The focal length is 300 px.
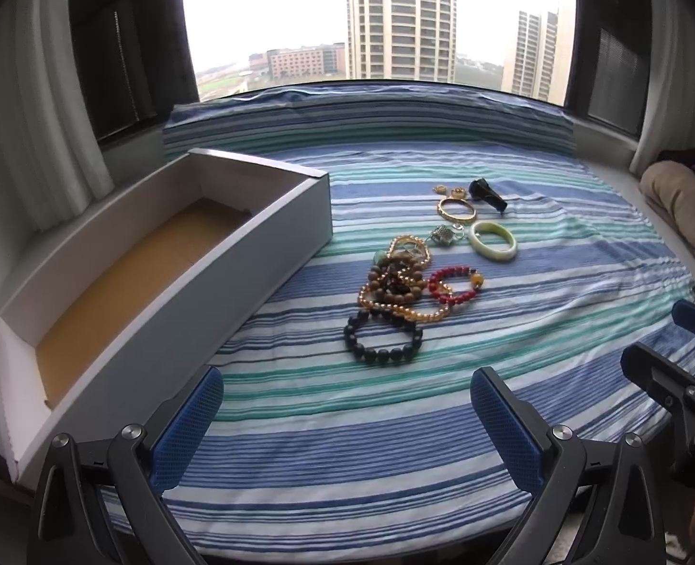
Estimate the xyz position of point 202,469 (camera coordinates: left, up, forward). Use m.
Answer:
(0.129, -0.167, 0.201)

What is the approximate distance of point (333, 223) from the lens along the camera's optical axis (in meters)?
0.43

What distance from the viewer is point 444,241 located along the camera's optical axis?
0.39 meters

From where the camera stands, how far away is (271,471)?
0.678 feet

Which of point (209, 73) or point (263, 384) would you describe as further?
point (209, 73)

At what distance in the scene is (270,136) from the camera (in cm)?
63.2

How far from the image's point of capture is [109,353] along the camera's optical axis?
175 mm

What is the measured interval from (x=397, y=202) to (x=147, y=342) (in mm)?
408

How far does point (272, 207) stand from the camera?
11.53 inches

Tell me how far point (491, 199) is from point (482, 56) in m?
0.64

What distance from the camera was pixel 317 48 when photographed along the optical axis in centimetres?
63.5

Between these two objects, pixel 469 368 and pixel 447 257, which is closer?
pixel 469 368

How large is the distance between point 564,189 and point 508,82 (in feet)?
1.60

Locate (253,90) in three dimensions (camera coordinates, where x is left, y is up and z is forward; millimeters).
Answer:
(257, 529, 661)

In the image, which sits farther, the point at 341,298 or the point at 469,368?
the point at 341,298

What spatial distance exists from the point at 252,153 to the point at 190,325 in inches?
21.36

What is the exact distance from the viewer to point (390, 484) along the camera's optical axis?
199 mm

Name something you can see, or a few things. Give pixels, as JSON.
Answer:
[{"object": "wide window", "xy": [372, 20]}]
